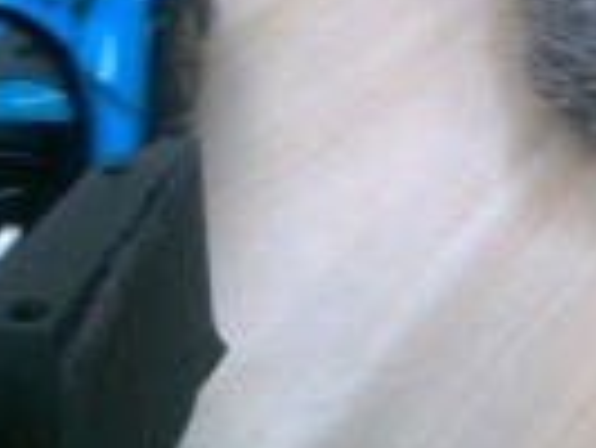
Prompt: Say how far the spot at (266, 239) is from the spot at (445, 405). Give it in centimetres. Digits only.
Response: 4.3

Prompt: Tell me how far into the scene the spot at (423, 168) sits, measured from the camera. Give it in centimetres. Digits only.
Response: 17.8

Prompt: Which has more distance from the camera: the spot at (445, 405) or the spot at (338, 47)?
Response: spot at (338, 47)

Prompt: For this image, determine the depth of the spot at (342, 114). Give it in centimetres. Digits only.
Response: 18.4

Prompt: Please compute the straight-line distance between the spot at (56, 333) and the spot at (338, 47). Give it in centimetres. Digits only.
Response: 12.7

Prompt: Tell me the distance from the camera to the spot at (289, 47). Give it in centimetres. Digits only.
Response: 19.0

